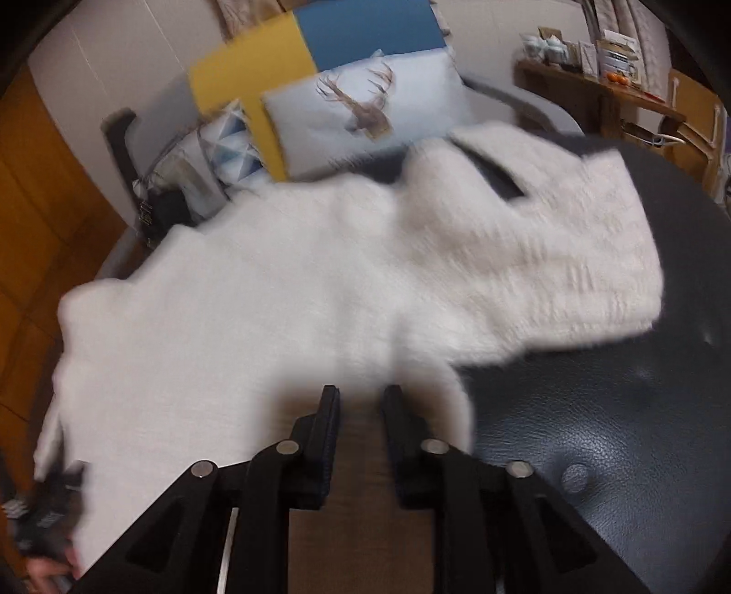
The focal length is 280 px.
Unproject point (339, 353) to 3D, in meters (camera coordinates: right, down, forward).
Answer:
(-0.010, 0.017, 0.140)

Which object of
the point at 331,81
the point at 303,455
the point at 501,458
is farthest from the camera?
the point at 331,81

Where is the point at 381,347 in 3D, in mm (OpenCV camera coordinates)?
(10, 14, 134)

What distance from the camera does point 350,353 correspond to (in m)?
0.138

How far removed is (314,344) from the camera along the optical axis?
0.149 meters

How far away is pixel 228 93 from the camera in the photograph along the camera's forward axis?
56.4 cm

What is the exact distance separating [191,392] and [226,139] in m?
0.716

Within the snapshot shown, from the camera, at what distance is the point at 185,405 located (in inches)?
5.90

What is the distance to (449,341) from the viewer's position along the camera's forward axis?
12.9cm

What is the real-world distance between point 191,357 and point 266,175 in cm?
68.2

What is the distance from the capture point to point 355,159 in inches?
23.81

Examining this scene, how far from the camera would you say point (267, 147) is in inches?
26.14

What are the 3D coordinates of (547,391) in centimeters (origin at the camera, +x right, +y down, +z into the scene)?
(8.7, 3.4, 10.7)

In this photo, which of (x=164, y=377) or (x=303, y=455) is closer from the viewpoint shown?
(x=303, y=455)

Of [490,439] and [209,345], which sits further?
[209,345]

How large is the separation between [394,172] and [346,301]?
168mm

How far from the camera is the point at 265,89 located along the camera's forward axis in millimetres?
563

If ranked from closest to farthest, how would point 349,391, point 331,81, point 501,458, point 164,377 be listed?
1. point 501,458
2. point 349,391
3. point 164,377
4. point 331,81

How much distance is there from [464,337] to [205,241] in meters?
0.271

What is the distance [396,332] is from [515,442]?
3.02 inches

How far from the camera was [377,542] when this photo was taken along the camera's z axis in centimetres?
8.6

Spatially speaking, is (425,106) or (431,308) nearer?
(431,308)

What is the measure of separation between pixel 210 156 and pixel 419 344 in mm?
777
